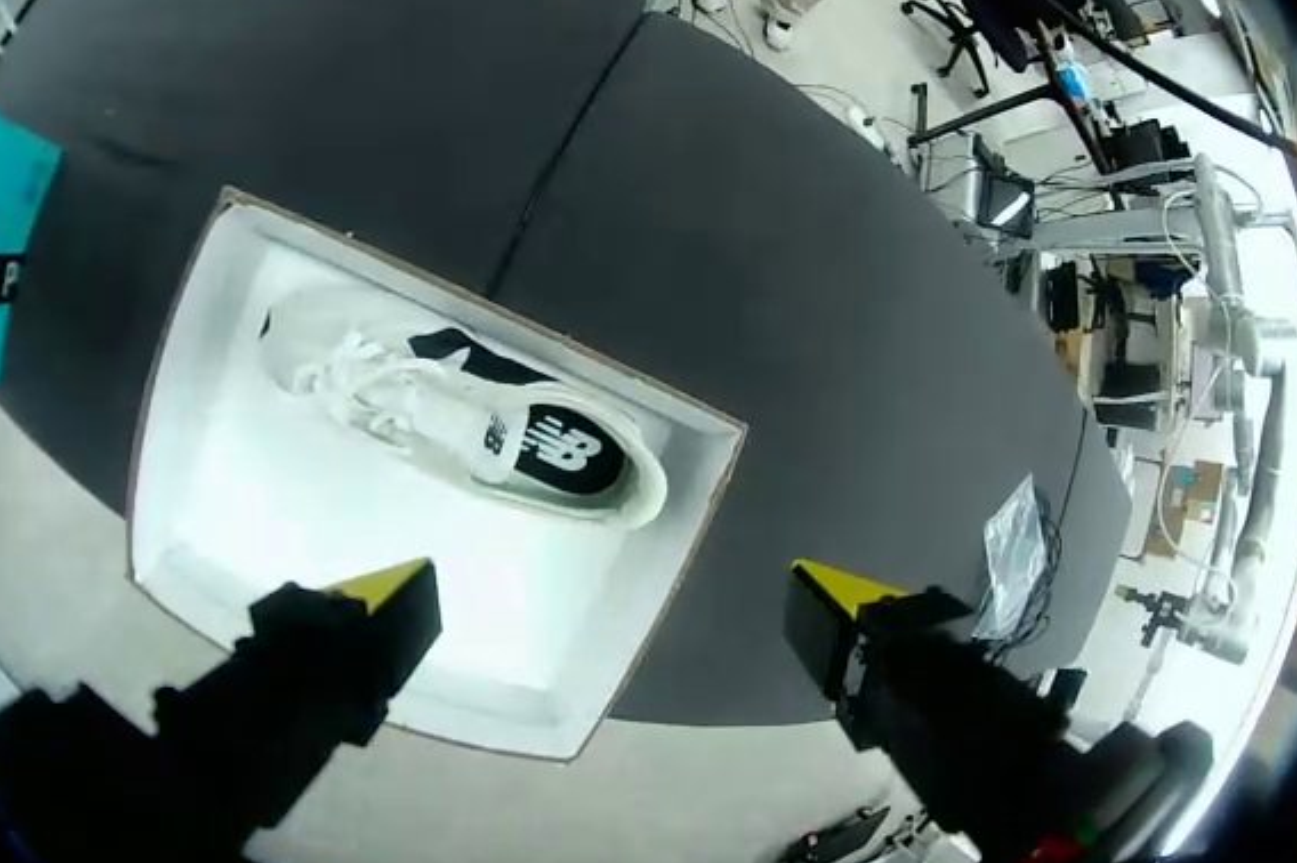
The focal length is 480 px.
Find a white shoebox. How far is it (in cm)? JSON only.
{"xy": [261, 496], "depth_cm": 31.0}
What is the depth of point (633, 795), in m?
1.35
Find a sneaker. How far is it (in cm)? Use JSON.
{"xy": [777, 33], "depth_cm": 118.9}
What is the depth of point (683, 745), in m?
1.38
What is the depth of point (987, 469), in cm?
55.2
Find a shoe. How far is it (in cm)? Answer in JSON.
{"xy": [485, 421], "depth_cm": 27.6}
